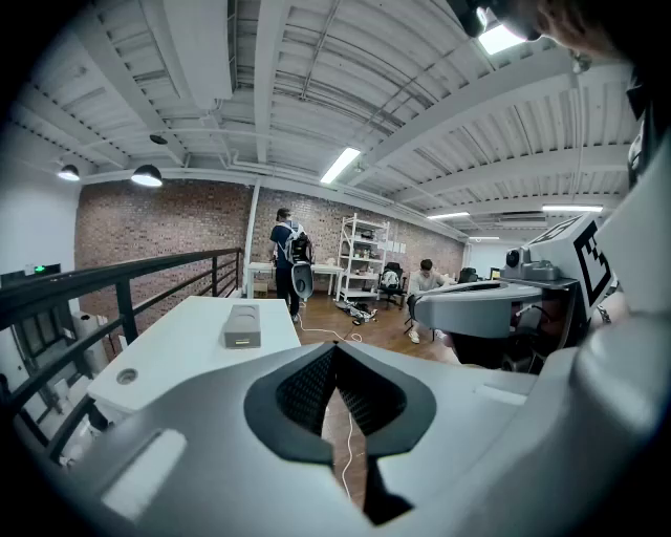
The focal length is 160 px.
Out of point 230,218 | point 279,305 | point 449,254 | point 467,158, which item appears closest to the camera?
point 279,305

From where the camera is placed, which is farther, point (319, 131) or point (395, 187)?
point (395, 187)

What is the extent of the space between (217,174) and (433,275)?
3.551 metres

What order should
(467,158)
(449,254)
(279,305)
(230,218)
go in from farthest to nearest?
(449,254)
(230,218)
(467,158)
(279,305)

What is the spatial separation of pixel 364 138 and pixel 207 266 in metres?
3.041

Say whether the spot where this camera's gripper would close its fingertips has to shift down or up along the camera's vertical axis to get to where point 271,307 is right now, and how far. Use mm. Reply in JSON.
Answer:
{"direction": "down", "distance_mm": 131}

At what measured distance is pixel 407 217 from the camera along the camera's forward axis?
356.6cm

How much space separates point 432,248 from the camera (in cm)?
409.4

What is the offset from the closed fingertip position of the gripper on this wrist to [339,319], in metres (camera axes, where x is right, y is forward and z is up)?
(0.050, 1.930, -0.651)

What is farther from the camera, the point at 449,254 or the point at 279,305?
the point at 449,254

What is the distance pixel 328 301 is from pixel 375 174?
2374 millimetres

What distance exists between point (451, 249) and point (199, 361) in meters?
5.881

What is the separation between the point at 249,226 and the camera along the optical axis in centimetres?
237.8

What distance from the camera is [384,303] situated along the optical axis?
9.429 ft

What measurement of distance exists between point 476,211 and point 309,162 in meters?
3.467

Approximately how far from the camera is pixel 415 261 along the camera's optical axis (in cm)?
388.5

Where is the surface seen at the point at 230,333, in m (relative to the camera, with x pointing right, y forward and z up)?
(-0.266, 0.342, -0.169)

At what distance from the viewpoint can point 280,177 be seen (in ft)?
8.172

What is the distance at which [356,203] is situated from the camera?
306.7 centimetres

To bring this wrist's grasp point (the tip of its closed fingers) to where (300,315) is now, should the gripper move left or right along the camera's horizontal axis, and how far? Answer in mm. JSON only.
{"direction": "left", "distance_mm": 461}

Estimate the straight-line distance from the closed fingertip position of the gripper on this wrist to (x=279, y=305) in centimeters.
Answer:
66.4

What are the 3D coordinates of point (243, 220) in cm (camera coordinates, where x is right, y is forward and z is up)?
(-153.3, 240.1, 77.2)

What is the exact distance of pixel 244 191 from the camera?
2343 mm

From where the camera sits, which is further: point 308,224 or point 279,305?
point 308,224

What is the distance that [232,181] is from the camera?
2.218 meters

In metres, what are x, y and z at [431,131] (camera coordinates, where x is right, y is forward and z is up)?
(0.895, 1.062, 1.252)

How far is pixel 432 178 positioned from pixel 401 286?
2.027 meters
